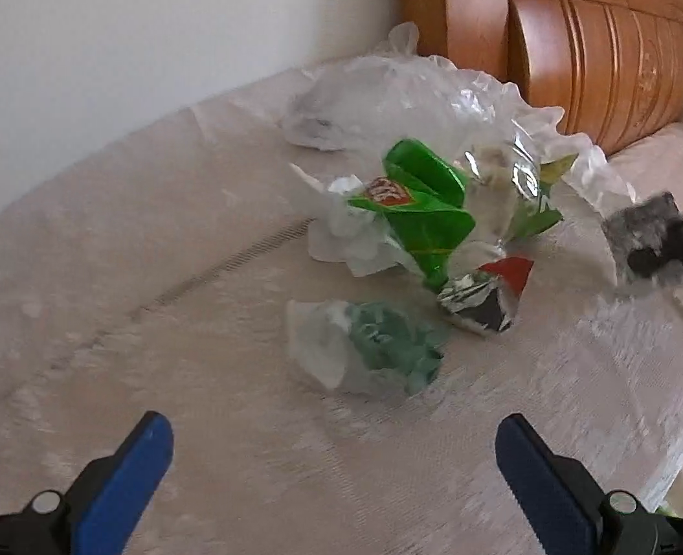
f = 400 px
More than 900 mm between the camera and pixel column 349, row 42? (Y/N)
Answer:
N.
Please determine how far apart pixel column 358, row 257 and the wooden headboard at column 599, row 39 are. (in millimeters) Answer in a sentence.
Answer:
The distance of pixel column 358, row 257 from the wooden headboard at column 599, row 39 is about 766 mm.
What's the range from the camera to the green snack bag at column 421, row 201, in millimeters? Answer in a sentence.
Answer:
The depth of the green snack bag at column 421, row 201 is 216 mm.
